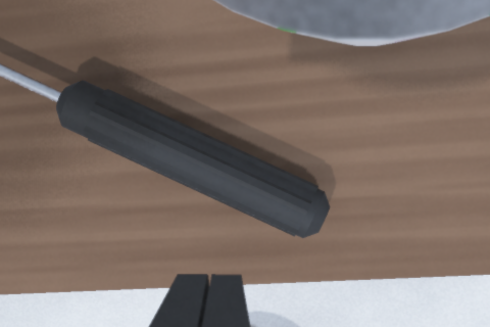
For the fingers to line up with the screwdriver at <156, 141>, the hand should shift 20 mm left.
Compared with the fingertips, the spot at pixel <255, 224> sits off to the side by 4 mm right.
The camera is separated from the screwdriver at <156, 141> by 185 mm.
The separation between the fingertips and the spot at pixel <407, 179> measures 84 mm.
